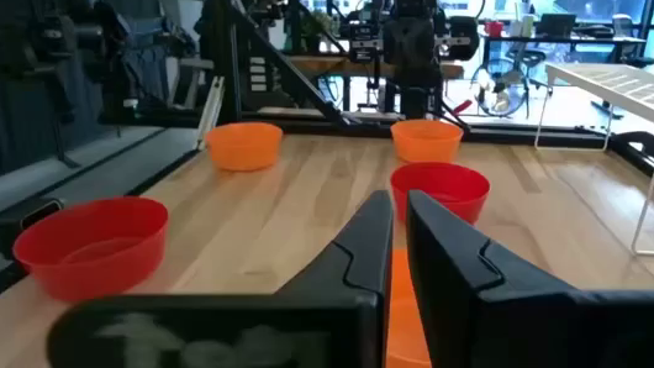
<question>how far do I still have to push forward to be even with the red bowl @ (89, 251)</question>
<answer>23.9 centimetres forward.</answer>
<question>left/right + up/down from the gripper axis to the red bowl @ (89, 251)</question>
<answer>Move the gripper 29.0 centimetres to the left and 18.5 centimetres down.</answer>
